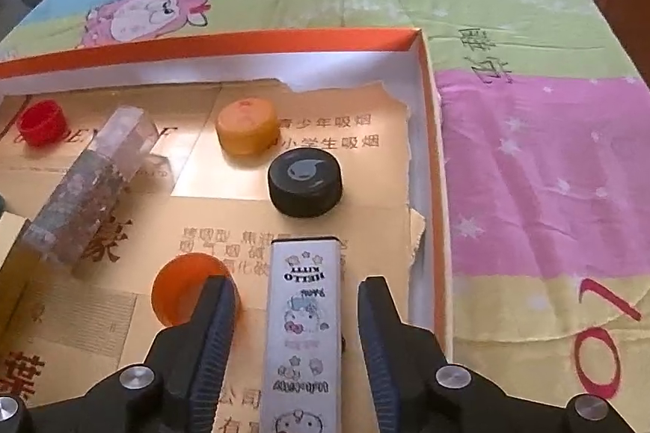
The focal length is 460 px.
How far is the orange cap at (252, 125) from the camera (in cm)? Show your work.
Physical size: about 2.8 cm
Opposite edges: (218, 134), (277, 119)
Apparent size = sqrt((277 - 218)^2 + (134 - 119)^2) = 61 px
Depth = focal length * physical size / apparent size = 460 * 2.8 / 61 = 21.1 cm
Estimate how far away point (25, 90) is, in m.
0.28
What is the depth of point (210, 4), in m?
0.34
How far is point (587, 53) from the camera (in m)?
0.25
